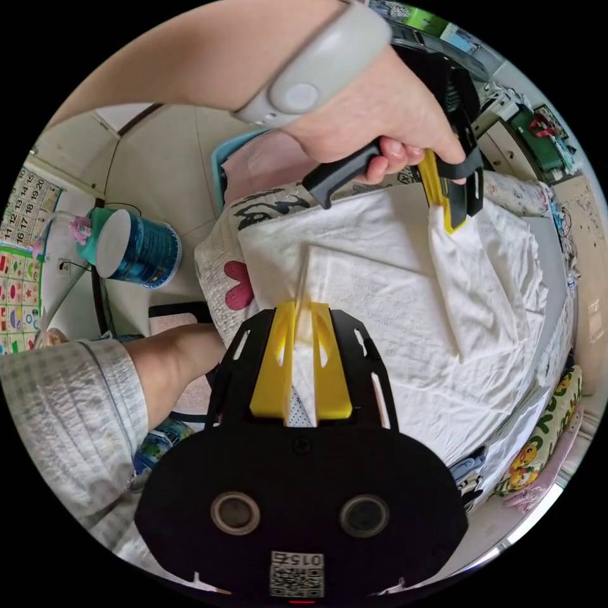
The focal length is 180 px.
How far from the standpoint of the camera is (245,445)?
0.043 metres

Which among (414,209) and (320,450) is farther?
(414,209)

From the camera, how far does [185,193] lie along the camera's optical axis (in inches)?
26.92

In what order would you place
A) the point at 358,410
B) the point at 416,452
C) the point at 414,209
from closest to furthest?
the point at 416,452
the point at 358,410
the point at 414,209

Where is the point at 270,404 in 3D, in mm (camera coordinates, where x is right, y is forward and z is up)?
(-13, 61, -36)

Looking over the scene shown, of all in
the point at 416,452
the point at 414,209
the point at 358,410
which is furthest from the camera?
the point at 414,209

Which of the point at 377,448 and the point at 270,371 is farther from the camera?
the point at 270,371

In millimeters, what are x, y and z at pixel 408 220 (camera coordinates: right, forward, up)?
(132, 195, 114)

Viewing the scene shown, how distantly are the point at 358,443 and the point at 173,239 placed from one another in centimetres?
93.5

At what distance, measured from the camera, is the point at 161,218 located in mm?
694

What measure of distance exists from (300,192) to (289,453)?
10.27 inches

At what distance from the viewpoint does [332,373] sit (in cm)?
7.4

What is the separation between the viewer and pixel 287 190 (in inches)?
8.55

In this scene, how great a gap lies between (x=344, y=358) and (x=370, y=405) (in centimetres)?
2.5

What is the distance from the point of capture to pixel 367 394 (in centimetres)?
6.4

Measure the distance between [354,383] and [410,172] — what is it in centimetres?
35.1

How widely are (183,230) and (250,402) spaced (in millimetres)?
952

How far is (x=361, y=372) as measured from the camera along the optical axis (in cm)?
7.3

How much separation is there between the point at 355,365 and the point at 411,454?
4.3cm

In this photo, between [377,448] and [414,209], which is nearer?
[377,448]

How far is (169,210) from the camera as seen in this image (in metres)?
0.692

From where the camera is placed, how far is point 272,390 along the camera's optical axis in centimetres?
6.6

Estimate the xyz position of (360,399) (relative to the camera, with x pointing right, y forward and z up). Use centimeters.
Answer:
(2.1, 6.2, -3.5)
